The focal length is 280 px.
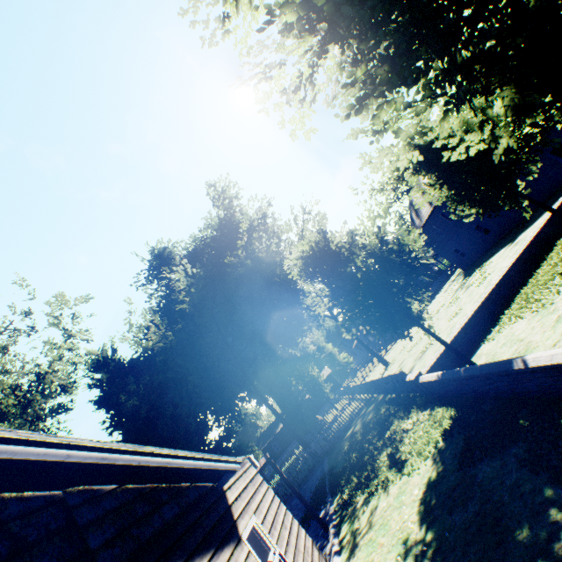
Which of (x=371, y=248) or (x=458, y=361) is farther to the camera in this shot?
(x=458, y=361)

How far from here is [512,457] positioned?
5039mm

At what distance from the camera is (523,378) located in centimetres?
551

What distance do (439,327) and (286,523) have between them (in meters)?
17.9

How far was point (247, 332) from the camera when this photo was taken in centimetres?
2492

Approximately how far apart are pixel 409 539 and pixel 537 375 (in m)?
4.18

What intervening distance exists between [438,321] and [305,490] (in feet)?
51.3

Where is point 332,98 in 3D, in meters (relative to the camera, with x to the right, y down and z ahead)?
(0.80, -2.83, 4.37)

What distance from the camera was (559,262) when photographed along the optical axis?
9.91 m

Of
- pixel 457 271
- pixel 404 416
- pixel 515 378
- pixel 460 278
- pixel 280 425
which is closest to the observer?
pixel 515 378

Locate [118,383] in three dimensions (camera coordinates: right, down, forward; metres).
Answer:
(-17.63, 11.07, 30.41)

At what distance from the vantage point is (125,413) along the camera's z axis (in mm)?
28453

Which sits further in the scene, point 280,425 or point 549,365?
point 280,425

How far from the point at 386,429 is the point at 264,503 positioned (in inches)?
308

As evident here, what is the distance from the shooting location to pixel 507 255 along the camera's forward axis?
60.6ft

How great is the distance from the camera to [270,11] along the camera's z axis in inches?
110

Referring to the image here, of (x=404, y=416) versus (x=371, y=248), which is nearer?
(x=371, y=248)

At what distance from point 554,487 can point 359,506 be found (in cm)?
687

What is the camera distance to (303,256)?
11.0 m

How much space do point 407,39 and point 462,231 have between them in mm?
33299

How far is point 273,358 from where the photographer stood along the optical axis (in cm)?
7500

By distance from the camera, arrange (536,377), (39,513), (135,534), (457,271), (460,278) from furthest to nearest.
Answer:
(457,271) → (460,278) → (536,377) → (135,534) → (39,513)

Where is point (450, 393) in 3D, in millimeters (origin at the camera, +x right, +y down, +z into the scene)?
(5541, 3680, 9164)
